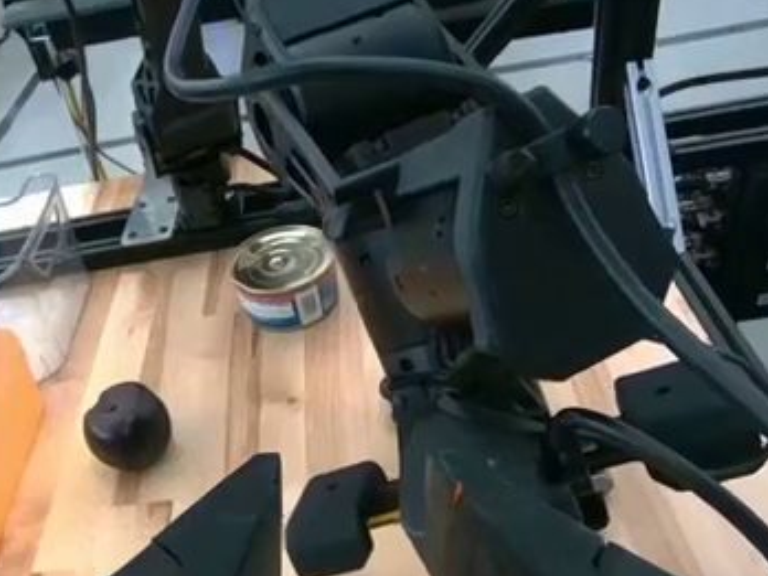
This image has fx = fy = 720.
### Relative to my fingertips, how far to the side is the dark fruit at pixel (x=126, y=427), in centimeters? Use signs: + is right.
-11.9

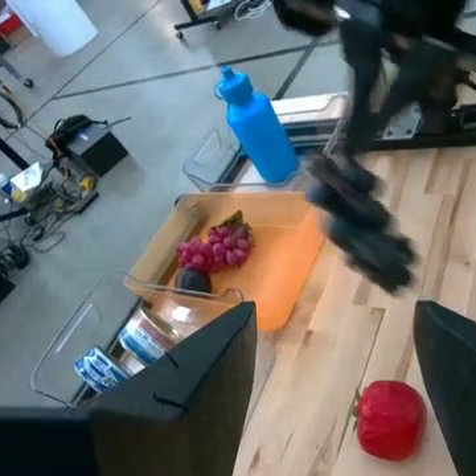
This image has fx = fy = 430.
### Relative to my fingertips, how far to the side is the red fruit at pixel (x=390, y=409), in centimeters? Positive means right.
6.8

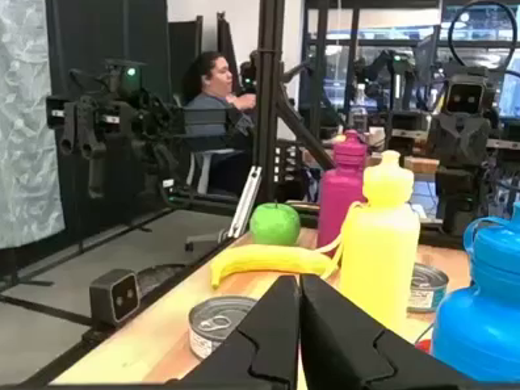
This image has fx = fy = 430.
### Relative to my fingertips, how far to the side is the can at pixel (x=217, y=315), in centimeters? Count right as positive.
-6.0

